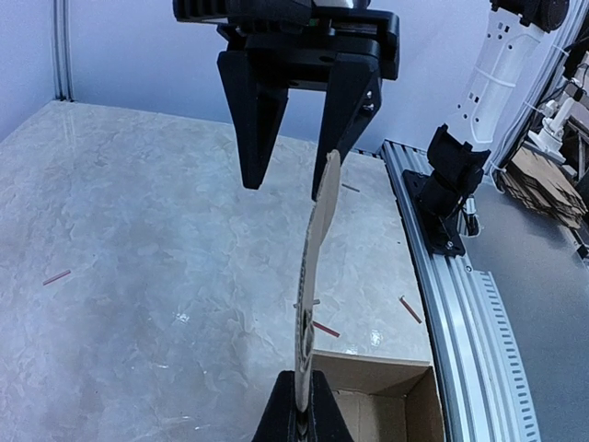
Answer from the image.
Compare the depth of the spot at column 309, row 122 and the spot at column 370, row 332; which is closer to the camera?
The spot at column 370, row 332 sits closer.
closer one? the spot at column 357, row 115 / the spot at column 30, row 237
It's the spot at column 357, row 115.
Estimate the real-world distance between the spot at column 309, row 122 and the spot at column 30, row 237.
roughly 530 millimeters
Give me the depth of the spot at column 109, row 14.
470 millimeters from the camera.
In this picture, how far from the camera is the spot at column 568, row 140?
Estimated at 2659 millimeters.
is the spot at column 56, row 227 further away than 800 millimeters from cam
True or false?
false
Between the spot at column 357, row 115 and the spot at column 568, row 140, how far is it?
It comes to 4005 millimeters.
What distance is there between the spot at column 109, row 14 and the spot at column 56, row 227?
Best guess: 442 millimeters.
